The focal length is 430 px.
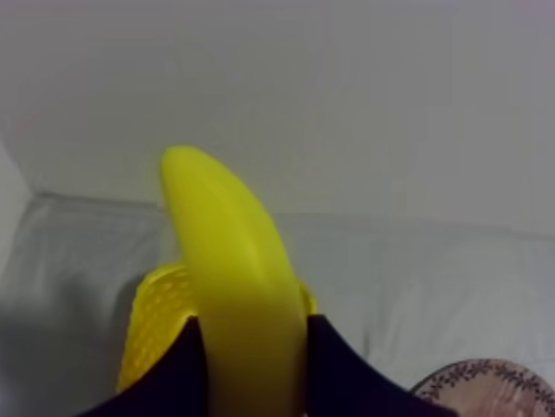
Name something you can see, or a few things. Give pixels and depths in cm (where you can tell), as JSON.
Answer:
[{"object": "yellow basket", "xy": [152, 323], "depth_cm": 43.4}, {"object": "yellow banana", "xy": [234, 266]}]

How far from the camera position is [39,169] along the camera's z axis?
0.571m

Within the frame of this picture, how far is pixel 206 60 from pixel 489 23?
0.298 metres

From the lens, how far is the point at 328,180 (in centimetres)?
58.3

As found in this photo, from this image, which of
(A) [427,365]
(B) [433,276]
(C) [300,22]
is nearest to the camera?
(C) [300,22]

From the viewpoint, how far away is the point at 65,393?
462 millimetres

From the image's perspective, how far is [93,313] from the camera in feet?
1.728

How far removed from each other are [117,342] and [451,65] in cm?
52.0

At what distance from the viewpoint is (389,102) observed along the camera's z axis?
46.5cm

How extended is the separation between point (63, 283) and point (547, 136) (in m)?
0.695

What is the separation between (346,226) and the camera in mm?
646

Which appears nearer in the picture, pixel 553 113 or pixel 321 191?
pixel 553 113

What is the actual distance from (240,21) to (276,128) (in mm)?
150

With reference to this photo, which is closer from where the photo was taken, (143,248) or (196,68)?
(196,68)

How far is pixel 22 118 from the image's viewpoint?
48.1cm

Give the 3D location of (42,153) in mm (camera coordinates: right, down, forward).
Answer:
(-332, -79, 541)

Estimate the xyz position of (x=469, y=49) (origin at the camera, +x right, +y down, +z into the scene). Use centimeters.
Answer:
(20.4, -16.6, 39.7)

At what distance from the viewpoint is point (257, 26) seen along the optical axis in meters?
0.391
